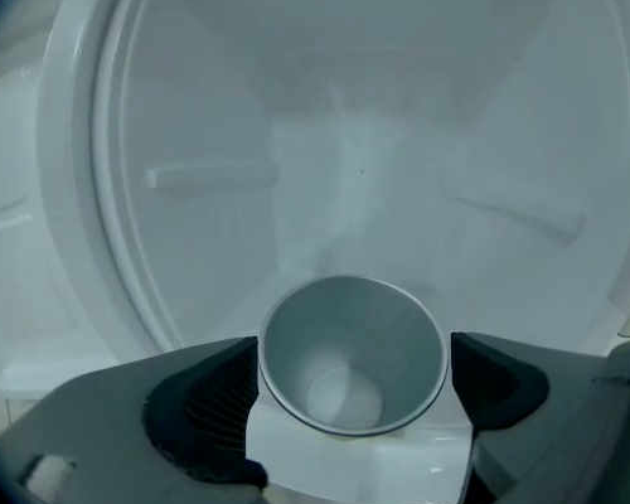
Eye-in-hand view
Pick the nearer of the point at (492, 212) and the point at (301, 130). Answer: point at (492, 212)
How far is the point at (468, 130) from me, looking through this camera, in m? Answer: 0.146
From where this photo was taken, how far away is the point at (459, 143), in m? Answer: 0.156
Range to the point at (377, 187), in m? Answer: 0.213
